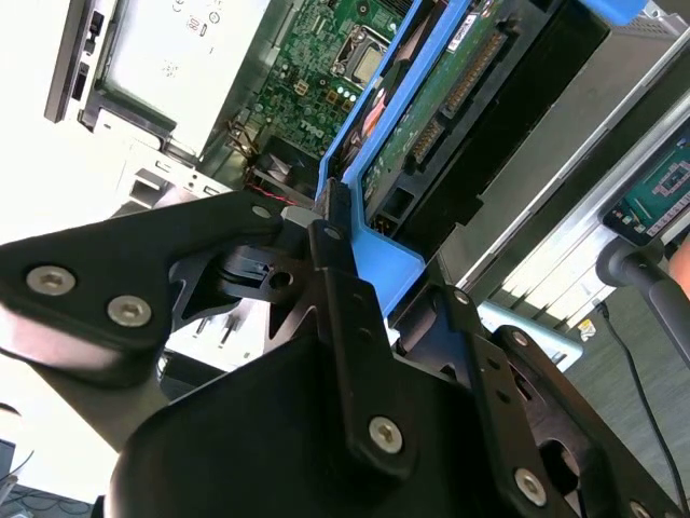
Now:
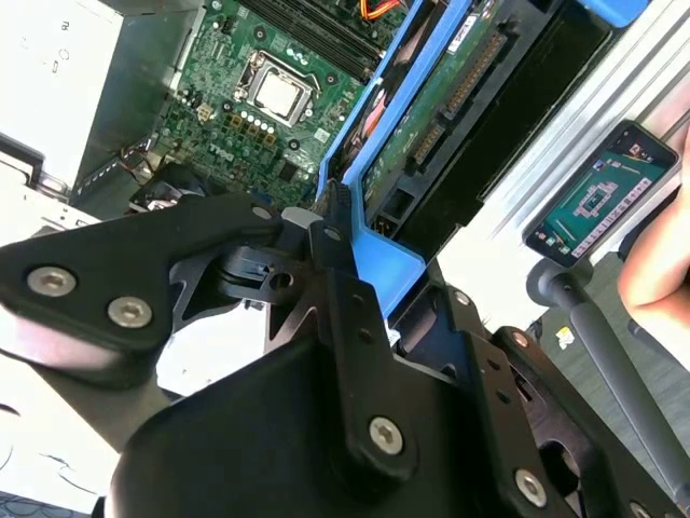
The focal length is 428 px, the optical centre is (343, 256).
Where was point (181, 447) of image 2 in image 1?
on the gripper
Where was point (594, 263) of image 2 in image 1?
[665, 243]
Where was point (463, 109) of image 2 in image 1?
moved
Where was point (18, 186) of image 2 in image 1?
[152, 151]
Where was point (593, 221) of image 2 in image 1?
[671, 199]
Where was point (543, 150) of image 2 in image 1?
hidden
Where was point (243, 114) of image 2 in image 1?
[339, 90]
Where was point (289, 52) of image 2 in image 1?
[390, 27]
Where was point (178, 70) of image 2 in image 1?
[275, 46]
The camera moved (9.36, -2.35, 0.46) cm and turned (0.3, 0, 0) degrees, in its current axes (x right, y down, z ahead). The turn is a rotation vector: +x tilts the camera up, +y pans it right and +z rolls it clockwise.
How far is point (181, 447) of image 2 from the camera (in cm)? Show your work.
Same point in image 1: it moves with the camera, so can't triangulate
Estimated depth ≈ 5.5 cm
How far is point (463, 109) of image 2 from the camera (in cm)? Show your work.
Same point in image 1: it moved, so can't triangulate
Estimated depth ≈ 11.5 cm
